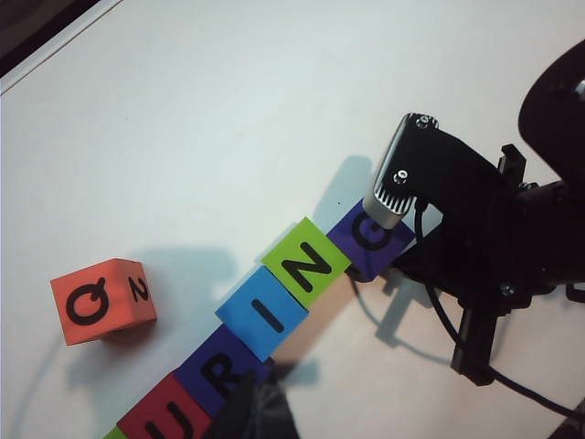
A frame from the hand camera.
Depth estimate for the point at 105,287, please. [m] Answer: 0.311m
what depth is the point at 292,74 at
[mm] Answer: 394mm
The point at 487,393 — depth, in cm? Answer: 34.4cm
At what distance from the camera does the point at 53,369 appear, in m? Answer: 0.348m
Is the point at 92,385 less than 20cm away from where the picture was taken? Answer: no
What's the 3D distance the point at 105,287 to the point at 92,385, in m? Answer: 0.098m
